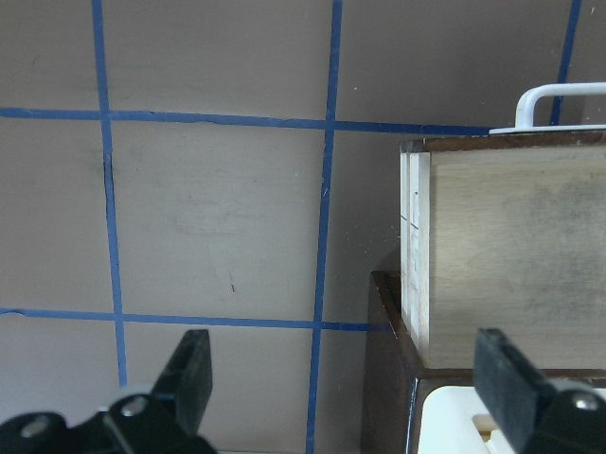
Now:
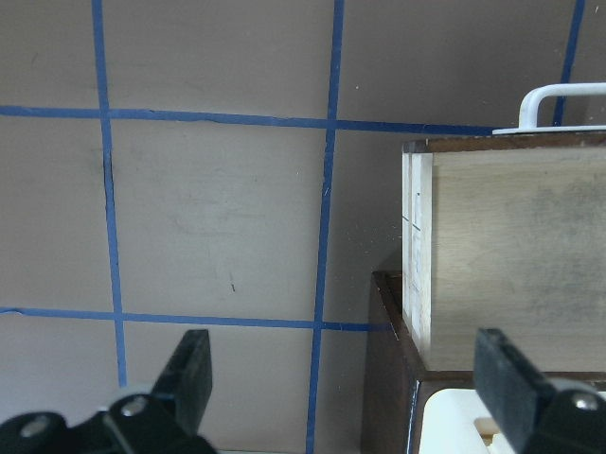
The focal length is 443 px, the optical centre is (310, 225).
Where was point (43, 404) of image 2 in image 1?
[43, 404]
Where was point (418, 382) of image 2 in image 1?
[417, 380]
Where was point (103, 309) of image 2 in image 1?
[103, 310]
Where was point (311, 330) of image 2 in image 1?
[310, 330]
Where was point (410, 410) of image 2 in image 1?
[409, 408]
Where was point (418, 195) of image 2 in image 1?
[416, 194]
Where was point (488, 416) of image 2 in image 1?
[486, 413]
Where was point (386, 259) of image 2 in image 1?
[385, 259]
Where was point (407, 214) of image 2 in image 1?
[405, 213]
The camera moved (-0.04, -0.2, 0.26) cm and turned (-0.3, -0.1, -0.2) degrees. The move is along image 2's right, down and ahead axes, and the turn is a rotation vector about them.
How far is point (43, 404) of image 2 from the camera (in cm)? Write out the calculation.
Same point in image 1: (43, 404)
Lens distortion: small
Corrected for the turn = (43, 404) rotated by (0.3, 0.1, 0.2) degrees = (44, 400)
Parallax in y = 400 - 404 = -4 px, too small to triangulate
Depth ≈ 55.7 cm
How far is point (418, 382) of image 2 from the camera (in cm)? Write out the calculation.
Same point in image 1: (417, 380)
Lens distortion: small
Corrected for the turn = (417, 380) rotated by (0.3, 0.1, 0.2) degrees = (417, 378)
Parallax in y = 378 - 382 = -4 px, too small to triangulate
Depth ≈ 30.9 cm
